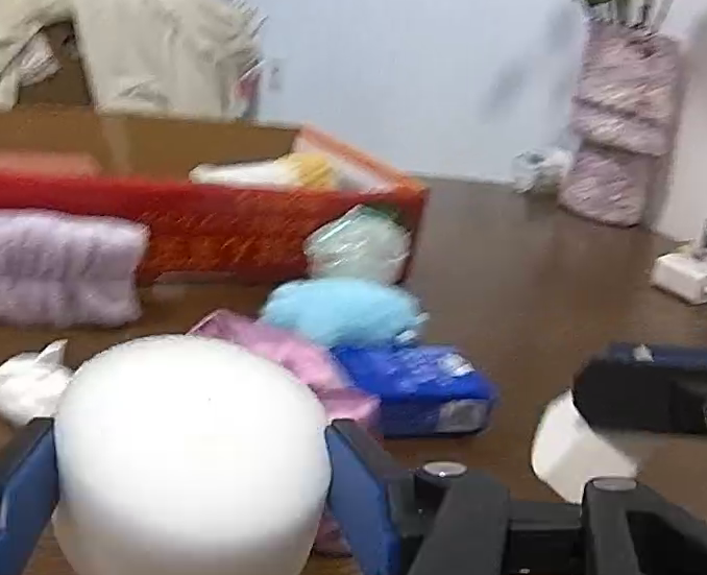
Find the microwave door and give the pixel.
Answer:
I don't see any microwave door in this image.
Checking: how far is the spot at (281, 293) from my camera right now?
Answer:
43.6 centimetres
Locate a white round foam cylinder with one point.
Answer:
(191, 479)
Is the camera closer to the spot at (690, 425) than to the spot at (553, 97)? Reply YES or NO.
Answer:
YES
